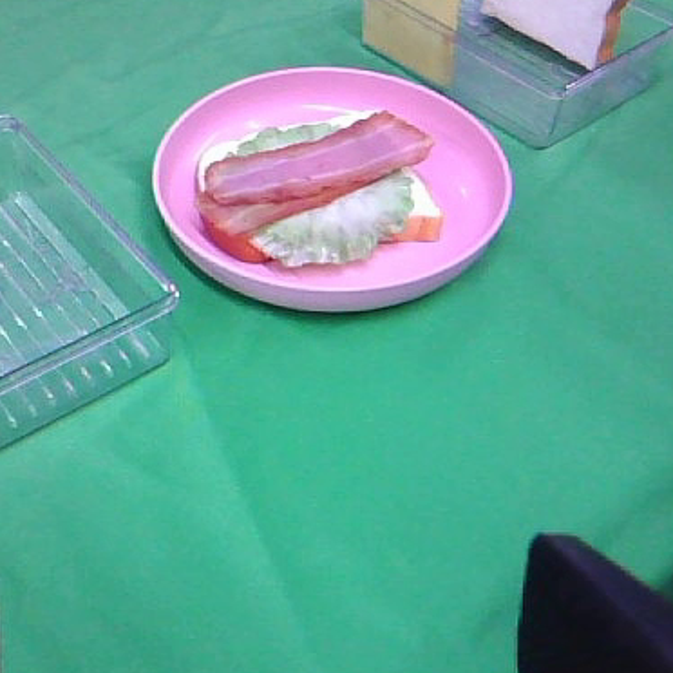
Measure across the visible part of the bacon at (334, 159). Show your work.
Real size ≈ 13.5 cm
Endpoints: (211, 196), (424, 133)
Size in the image = sqrt((424 - 211)^2 + (196 - 133)^2) = 222 px
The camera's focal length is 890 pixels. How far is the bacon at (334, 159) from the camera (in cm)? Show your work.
Distance from the camera = focal length * real size / size in the image = 890 * 13.5 / 222 = 54.1 cm
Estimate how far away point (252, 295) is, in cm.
48.8
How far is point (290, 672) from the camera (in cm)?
36.4
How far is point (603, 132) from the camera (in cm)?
60.1
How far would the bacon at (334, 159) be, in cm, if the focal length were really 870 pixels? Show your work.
Distance from the camera = focal length * real size / size in the image = 870 * 13.5 / 222 = 52.9 cm
